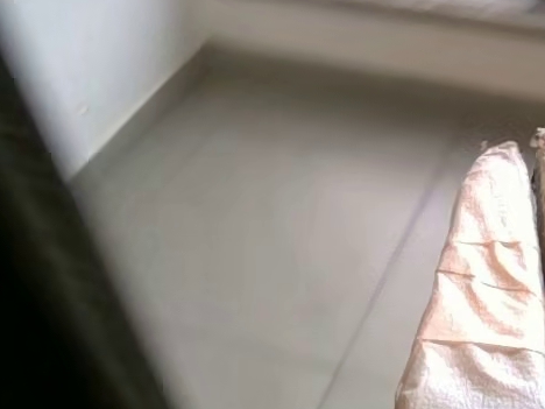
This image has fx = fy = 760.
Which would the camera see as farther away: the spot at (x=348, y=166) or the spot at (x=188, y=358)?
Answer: the spot at (x=348, y=166)
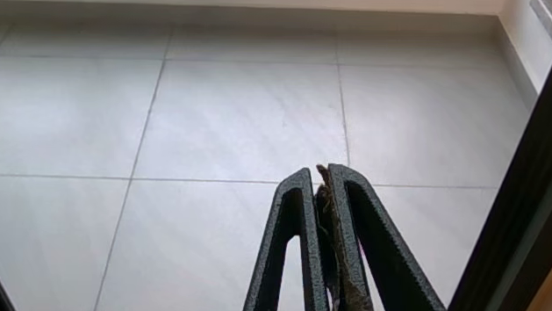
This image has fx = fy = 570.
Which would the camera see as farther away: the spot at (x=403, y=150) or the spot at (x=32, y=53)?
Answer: the spot at (x=32, y=53)
